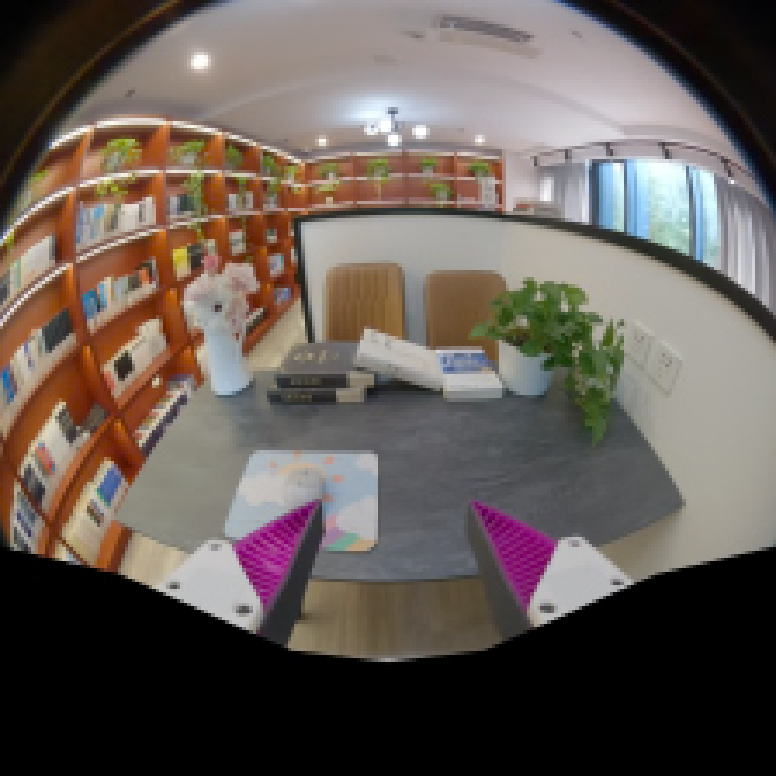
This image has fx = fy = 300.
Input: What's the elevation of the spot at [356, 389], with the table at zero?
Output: Roughly 1.1 in
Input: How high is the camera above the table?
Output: Roughly 16.2 in
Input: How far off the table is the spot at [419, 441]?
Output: Roughly 0.0 in
